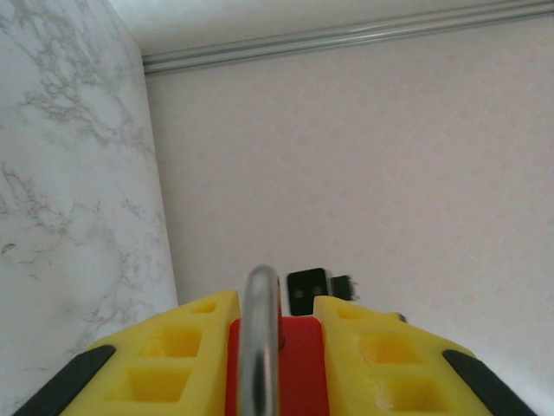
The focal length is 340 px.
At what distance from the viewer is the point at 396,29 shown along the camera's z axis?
75.0cm

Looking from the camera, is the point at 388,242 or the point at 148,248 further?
the point at 388,242

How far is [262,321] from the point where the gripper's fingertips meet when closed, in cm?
3.5

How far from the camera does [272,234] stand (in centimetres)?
72.4

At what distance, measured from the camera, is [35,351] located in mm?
253

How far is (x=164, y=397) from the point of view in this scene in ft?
0.20

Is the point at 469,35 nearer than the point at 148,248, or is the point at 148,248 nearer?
the point at 148,248

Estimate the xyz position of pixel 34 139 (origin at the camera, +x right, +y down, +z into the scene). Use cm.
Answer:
(-21.3, -5.9, 29.5)

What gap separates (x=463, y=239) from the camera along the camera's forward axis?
2.430 ft

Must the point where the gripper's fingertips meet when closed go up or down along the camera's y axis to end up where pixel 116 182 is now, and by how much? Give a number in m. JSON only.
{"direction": "up", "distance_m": 0.062}

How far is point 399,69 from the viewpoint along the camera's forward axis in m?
0.76

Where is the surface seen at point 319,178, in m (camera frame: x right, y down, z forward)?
(0.096, -0.060, 0.738)

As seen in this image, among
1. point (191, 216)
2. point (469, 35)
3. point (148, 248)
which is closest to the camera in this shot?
point (148, 248)

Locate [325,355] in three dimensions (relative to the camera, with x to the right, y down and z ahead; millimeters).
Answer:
(11, 31, 71)

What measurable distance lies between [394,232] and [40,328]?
0.65 meters

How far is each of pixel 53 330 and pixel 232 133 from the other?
538 millimetres

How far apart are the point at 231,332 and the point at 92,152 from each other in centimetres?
39.6

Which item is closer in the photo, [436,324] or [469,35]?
[436,324]

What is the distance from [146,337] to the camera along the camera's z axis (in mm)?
69

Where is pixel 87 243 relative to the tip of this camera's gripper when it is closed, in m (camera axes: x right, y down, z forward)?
(-0.200, 0.010, 0.261)

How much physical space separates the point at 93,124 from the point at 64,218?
0.493 feet

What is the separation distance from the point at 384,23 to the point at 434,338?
825mm

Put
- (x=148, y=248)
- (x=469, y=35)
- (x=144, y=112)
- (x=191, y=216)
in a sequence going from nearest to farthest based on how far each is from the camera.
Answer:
(x=148, y=248)
(x=144, y=112)
(x=191, y=216)
(x=469, y=35)

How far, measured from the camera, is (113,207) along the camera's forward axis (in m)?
0.44

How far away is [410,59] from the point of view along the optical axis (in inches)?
30.13

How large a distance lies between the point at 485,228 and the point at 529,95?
0.33 m

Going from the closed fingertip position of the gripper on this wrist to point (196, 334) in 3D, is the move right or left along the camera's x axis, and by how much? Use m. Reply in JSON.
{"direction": "left", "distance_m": 0.018}
